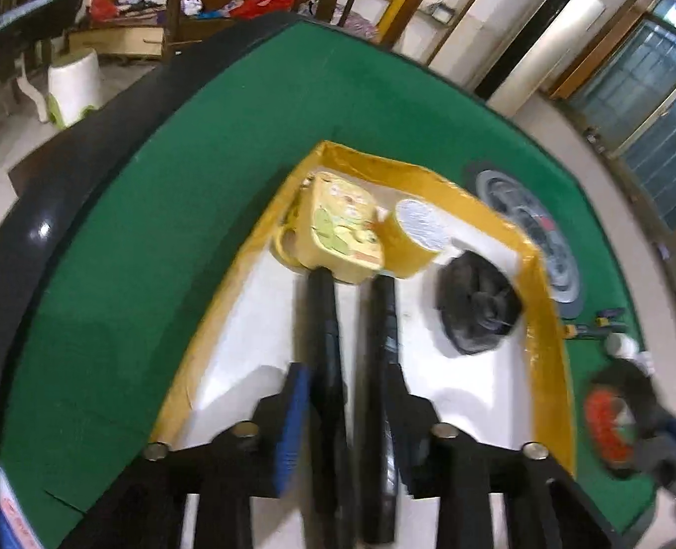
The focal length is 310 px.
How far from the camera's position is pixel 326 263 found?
0.481 ft

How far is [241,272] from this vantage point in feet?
0.416

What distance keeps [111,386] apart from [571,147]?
1965 millimetres

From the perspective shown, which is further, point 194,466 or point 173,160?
point 173,160

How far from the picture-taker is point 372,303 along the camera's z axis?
15.2 cm

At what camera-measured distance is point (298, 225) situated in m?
0.149

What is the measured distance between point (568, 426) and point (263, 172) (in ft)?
0.793

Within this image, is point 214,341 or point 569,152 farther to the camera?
point 569,152

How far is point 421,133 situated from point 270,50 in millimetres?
213

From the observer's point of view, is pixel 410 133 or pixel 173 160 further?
pixel 410 133

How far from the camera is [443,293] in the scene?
0.167 metres

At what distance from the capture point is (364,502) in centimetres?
9.8

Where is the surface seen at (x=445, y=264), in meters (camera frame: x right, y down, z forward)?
(0.070, -0.007, 0.192)

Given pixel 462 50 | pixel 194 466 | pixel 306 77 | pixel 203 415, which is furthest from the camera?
pixel 462 50

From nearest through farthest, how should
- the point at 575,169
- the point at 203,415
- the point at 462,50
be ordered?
the point at 203,415, the point at 575,169, the point at 462,50

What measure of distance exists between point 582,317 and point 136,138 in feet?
1.499

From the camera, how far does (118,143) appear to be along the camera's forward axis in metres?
0.151

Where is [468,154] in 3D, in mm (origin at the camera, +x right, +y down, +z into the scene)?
(159, -150, 331)

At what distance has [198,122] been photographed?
188 mm

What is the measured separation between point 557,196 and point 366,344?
0.517 meters

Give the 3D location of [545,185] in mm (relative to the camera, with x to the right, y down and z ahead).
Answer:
(361, -162, 430)

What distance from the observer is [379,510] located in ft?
0.308

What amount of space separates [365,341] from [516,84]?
2017 millimetres
